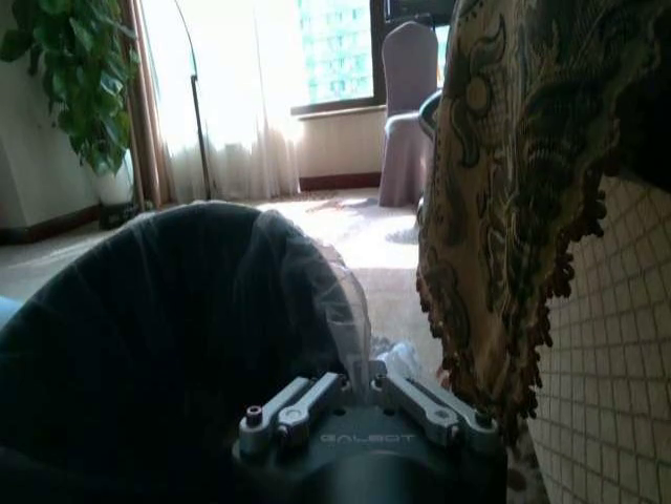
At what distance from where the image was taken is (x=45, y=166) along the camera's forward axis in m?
2.58

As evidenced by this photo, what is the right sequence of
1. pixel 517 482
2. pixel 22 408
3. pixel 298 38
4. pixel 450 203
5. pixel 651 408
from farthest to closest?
pixel 298 38 → pixel 517 482 → pixel 651 408 → pixel 450 203 → pixel 22 408

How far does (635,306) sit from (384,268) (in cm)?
108.6

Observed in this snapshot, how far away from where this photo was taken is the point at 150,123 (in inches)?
117.22

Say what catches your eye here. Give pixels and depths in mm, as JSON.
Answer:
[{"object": "trash bin", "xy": [157, 336], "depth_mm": 237}, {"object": "patterned sofa cover", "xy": [514, 210], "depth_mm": 189}]

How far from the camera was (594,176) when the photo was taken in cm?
15.5

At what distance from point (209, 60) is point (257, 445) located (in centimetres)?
322.7

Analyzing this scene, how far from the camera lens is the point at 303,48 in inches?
113.24

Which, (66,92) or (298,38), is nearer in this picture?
(66,92)

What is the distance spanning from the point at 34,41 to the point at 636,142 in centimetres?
314.6

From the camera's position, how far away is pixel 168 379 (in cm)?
23.8

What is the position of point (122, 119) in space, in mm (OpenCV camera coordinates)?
(-1594, -783, 2512)

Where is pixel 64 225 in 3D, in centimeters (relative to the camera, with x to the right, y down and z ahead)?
(-218.2, -21.1, 271.3)

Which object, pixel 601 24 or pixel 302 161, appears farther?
pixel 302 161

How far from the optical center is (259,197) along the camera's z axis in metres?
2.97

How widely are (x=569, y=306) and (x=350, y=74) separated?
2.65 meters

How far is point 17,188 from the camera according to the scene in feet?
7.93

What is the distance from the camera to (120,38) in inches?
100.71
